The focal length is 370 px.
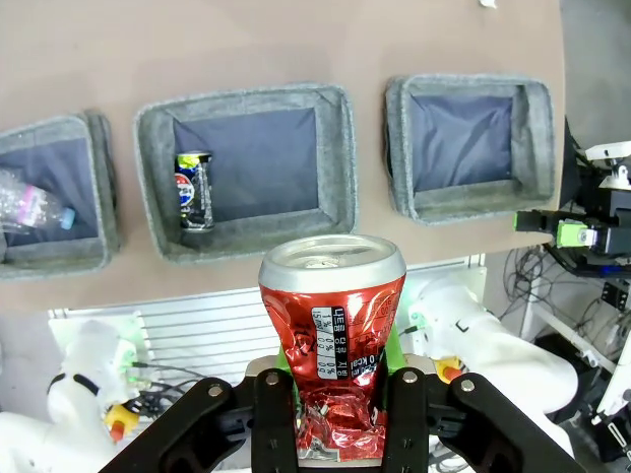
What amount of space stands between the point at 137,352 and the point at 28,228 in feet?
1.267

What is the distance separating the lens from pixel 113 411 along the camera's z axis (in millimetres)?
759

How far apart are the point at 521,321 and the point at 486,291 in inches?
16.41

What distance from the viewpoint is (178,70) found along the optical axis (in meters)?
0.471

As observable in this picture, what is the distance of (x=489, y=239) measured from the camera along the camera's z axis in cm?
66.2

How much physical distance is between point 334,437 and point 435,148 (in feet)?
1.789

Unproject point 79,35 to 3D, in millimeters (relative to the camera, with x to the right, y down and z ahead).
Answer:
(-358, -307, 416)

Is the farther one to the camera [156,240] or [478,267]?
[478,267]

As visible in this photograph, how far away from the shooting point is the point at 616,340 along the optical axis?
7.546ft

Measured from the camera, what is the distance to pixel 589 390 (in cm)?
176.5

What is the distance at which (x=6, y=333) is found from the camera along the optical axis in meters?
1.388

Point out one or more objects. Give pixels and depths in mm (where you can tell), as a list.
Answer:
- crushed red can (333, 322): 107 mm
- dark logo can (193, 190): 486 mm
- clear bottle (26, 209)

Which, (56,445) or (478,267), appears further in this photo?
(478,267)

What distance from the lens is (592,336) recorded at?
2263 millimetres

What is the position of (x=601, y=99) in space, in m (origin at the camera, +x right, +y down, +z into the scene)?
(1.745, -0.844, 1.652)

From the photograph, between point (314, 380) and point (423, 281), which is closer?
point (314, 380)

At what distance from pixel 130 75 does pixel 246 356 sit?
635 millimetres

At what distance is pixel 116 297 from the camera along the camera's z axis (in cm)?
56.3
